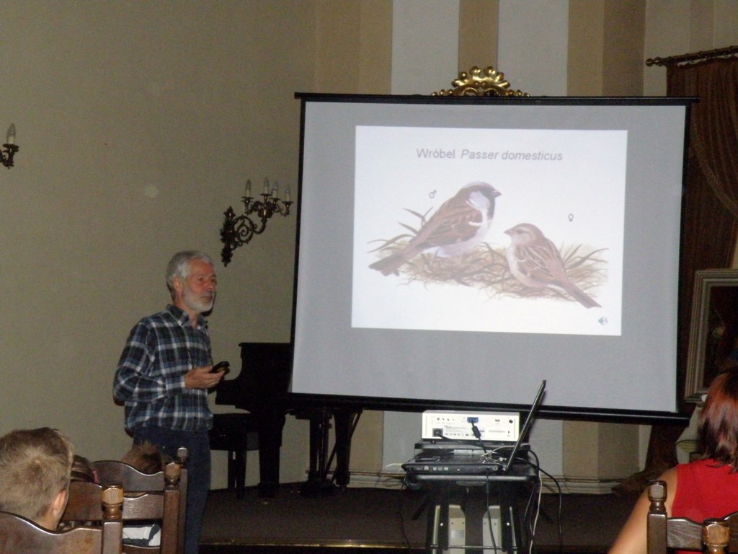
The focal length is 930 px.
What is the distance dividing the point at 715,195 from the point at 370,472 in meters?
3.27

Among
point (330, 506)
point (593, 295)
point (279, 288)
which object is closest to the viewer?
point (593, 295)

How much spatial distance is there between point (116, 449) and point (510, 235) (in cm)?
296

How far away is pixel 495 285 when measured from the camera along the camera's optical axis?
15.9 ft

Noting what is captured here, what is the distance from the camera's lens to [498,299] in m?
4.84

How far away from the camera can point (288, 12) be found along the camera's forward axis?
743cm

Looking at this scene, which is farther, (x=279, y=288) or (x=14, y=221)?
(x=279, y=288)

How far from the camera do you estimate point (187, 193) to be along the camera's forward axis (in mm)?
6664

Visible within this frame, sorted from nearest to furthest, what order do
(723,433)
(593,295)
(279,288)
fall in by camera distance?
(723,433) → (593,295) → (279,288)

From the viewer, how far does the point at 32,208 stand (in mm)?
5438

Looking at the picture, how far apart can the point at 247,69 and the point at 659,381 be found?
4.07 m

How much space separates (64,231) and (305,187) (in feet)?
5.51

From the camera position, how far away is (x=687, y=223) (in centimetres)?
689

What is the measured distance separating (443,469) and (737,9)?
537 centimetres

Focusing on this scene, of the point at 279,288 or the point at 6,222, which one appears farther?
the point at 279,288

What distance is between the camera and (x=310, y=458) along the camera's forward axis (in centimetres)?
654

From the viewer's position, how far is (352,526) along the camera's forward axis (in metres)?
5.45

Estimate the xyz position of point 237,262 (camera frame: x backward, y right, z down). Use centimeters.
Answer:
(-711, -101, -11)

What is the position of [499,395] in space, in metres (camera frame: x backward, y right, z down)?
(-4.79, 0.67, 0.61)

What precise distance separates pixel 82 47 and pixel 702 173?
441 centimetres

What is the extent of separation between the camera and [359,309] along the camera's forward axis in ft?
16.0

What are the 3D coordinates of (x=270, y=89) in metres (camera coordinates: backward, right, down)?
(-7.35, -0.78, -1.49)

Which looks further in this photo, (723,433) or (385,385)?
(385,385)
